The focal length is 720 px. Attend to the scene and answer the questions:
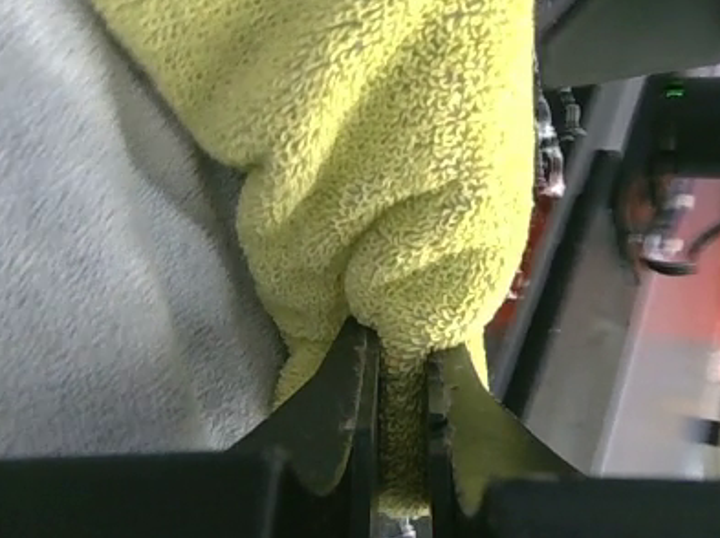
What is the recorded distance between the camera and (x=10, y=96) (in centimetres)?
11.2

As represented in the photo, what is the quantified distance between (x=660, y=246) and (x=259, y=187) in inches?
15.19

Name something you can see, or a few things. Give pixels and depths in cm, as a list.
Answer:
- grey towel [103, 172]: 12.6 cm

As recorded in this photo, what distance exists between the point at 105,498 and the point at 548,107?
0.293m

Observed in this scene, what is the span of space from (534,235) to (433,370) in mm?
199

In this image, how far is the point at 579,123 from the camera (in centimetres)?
33.5

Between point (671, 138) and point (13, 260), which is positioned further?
point (671, 138)

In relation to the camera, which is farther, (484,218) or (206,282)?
(206,282)

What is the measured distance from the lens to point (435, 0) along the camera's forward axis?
0.106 m

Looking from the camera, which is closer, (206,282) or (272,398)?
(206,282)

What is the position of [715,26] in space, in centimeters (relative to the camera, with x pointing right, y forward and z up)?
(10.1, 19.4, 6.9)

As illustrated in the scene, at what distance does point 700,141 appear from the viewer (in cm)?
40.5

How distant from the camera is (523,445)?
0.083 meters

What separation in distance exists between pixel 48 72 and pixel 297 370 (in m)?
0.076

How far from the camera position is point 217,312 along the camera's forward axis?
153 millimetres

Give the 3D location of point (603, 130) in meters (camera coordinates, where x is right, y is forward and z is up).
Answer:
(0.129, 0.368, 0.073)

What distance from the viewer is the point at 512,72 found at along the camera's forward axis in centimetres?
11.4

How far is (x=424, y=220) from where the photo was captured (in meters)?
0.117
